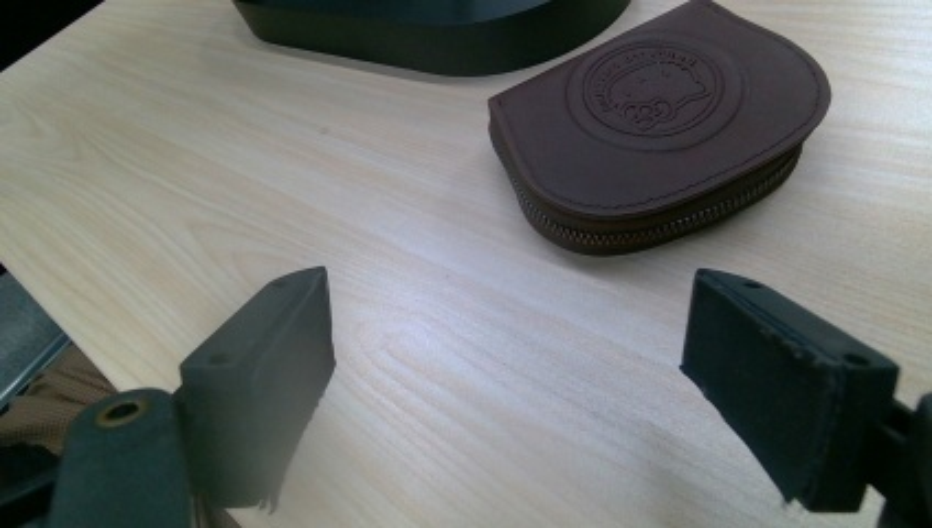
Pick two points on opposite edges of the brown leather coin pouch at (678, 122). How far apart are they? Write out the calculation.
True size ~ 10.9 cm
Edges: (518, 201), (809, 59)
Apparent size = sqrt((809 - 518)**2 + (201 - 59)**2) = 324 px
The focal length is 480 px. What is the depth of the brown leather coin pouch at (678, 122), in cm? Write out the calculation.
Depth = focal length * true size / apparent size = 480 * 10.9 / 324 = 16.1 cm
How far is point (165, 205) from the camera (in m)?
0.252
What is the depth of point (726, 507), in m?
0.121
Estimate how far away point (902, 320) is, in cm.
13.5
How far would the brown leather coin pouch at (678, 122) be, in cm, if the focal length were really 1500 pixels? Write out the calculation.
Depth = focal length * true size / apparent size = 1500 * 10.9 / 324 = 50.5 cm
